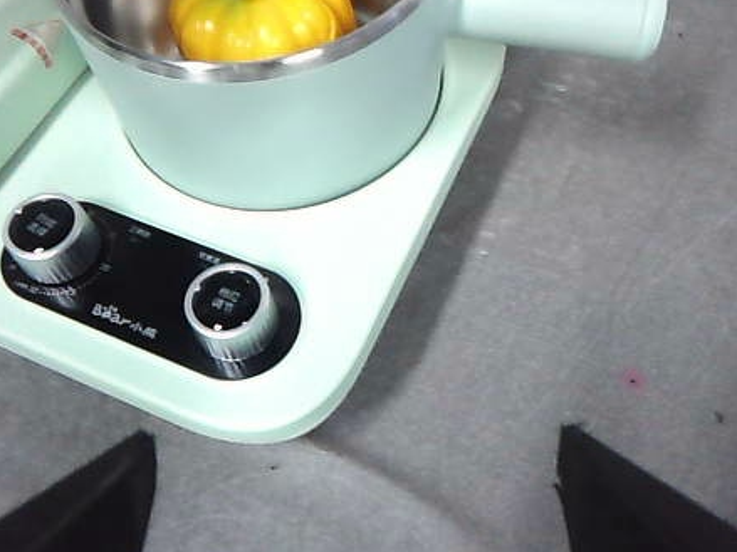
For the spot at pixel (167,287) versus the spot at pixel (611,237), the deeper object is the spot at pixel (611,237).
The distance between the lens and the spot at pixel (264,401) is 11.1 inches.
Between the yellow pumpkin near (259,0) and the spot at pixel (563,114), the greater distance from the camera belongs to the spot at pixel (563,114).
Taking depth into account, the spot at pixel (167,287) and the yellow pumpkin near (259,0) are 5.0 inches apart.
The distance from the spot at pixel (611,237) to the spot at pixel (101,222) is 9.4 inches.
The spot at pixel (106,185) sits 13.2 inches from the camera.
